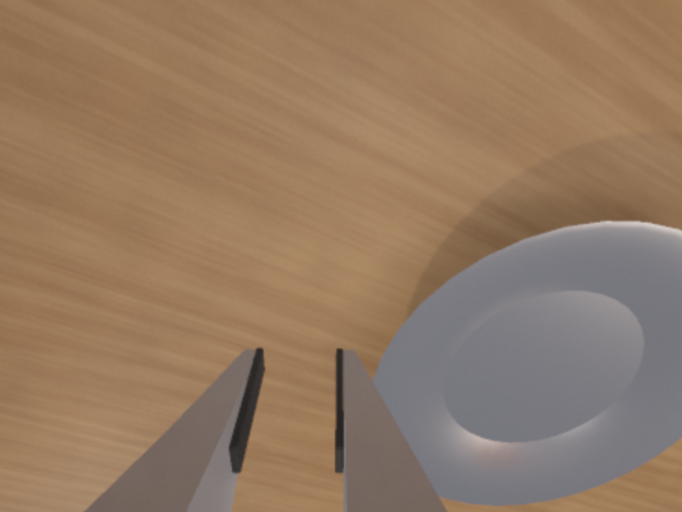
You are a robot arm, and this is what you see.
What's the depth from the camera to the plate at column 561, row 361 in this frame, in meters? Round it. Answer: 0.20 meters
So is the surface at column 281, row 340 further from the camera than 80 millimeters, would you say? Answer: Yes
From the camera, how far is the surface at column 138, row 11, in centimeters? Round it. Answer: 12 centimeters
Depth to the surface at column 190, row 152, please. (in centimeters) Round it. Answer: 14 centimeters
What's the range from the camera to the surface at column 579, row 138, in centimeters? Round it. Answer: 15 centimeters
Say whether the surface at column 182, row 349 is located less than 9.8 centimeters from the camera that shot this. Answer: No
